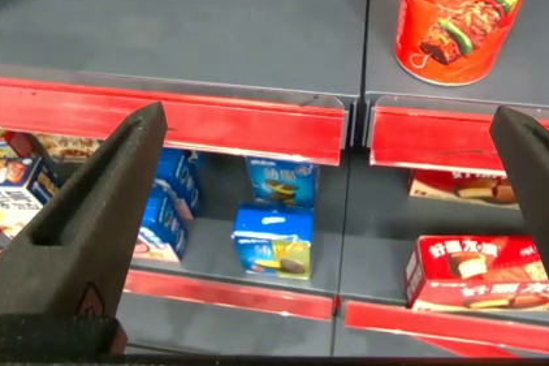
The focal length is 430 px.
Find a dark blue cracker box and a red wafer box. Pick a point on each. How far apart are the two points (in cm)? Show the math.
Dark blue cracker box: pixel (272, 228), depth ≈ 49.7 cm
Red wafer box: pixel (472, 272), depth ≈ 48.6 cm
Difference across the image ≈ 23.6 cm
Depth difference = 49.7 - 48.6 = 1.1 cm
Straight-line distance = √(difference across the image² + depth difference²) = √(23.6² + 1.1²) = 23.6 cm
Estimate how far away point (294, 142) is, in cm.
28.2
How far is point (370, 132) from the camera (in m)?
0.275
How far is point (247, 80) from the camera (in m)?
0.283
